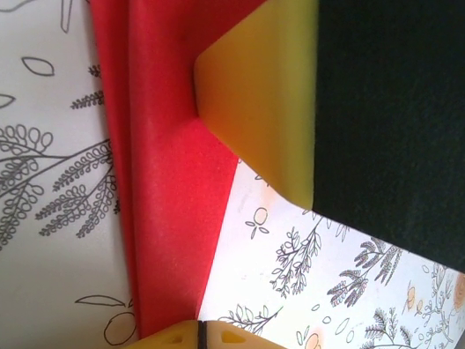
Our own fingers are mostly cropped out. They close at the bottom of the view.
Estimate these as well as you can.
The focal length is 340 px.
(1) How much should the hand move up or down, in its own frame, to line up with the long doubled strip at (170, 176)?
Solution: 1.7 inches up
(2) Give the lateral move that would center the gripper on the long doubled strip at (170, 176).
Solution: 0.3 inches left
